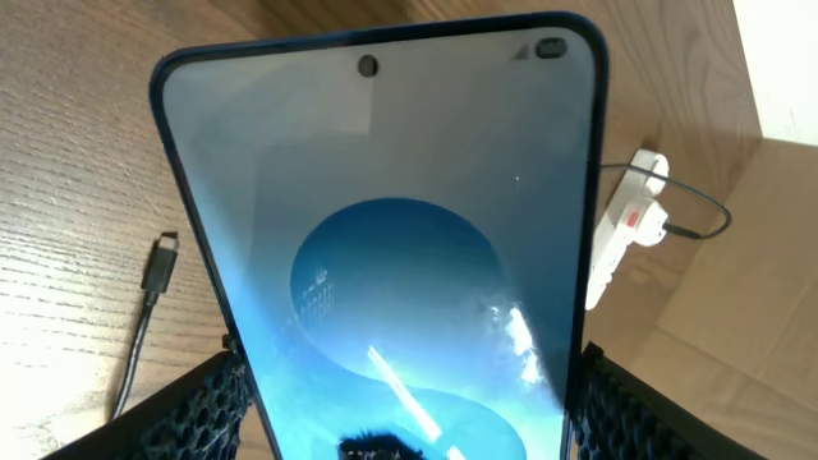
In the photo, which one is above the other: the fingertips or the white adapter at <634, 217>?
The white adapter at <634, 217>.
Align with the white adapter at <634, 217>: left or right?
Right.
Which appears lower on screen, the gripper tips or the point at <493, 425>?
The point at <493, 425>.
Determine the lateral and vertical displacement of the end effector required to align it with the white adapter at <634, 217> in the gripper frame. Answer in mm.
250 mm right / 119 mm down.
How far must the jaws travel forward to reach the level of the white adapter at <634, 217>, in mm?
About 353 mm.
